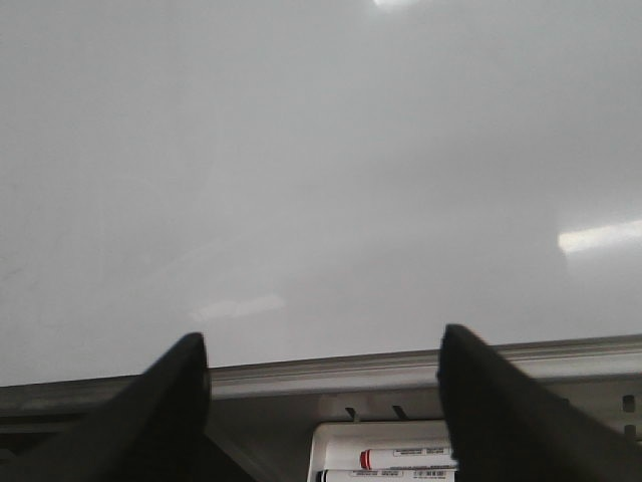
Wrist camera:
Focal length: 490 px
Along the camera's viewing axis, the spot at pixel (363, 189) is 27.6 centimeters out.
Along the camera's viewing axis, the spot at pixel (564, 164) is 23.9 centimeters out.
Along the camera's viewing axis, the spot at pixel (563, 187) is 23.9 centimeters out.
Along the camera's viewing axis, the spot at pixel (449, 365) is 10.6 centimeters out.
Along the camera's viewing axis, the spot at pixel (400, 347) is 27.2 centimeters out.
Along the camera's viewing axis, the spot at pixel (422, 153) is 26.4 centimeters out.
